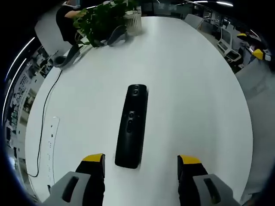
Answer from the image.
Edge to edge, the remote control at column 132, row 126 spans 4.4 cm.
Looking at the white bench at column 193, row 86 and the remote control at column 132, row 126, what sits nearer the lens is the remote control.
